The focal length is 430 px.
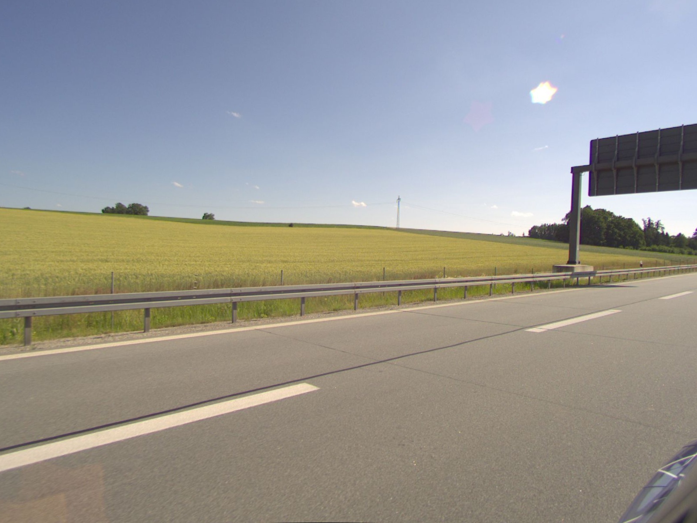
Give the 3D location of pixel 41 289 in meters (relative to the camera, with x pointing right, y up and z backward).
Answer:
(-15.17, -1.32, -20.58)

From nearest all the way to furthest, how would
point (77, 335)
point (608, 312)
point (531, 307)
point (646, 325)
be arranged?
point (77, 335) < point (646, 325) < point (608, 312) < point (531, 307)

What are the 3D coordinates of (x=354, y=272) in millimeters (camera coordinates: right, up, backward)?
(495, -845, -36021)

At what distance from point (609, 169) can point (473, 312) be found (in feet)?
85.5

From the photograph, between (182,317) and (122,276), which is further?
(122,276)

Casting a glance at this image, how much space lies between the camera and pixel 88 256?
33.5m

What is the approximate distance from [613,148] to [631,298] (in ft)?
62.3

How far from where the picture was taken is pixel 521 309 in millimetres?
12829

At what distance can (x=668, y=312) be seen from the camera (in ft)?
41.6

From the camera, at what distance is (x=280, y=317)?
1082 cm

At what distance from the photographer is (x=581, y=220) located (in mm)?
32375

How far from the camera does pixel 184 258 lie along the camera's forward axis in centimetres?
3550

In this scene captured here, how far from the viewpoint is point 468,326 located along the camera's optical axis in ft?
31.4

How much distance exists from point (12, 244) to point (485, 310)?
45.2m

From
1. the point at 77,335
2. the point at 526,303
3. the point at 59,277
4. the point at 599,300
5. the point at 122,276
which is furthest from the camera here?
the point at 122,276

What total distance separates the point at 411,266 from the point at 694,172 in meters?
22.0

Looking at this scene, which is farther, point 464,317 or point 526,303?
point 526,303

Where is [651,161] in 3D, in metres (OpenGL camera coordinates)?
(19.83, 6.32, -29.43)

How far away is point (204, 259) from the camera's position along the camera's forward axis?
117ft

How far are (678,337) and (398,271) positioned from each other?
30524 millimetres

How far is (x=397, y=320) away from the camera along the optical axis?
10.3 metres

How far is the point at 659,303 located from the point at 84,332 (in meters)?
17.1

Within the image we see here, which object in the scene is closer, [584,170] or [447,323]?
[447,323]
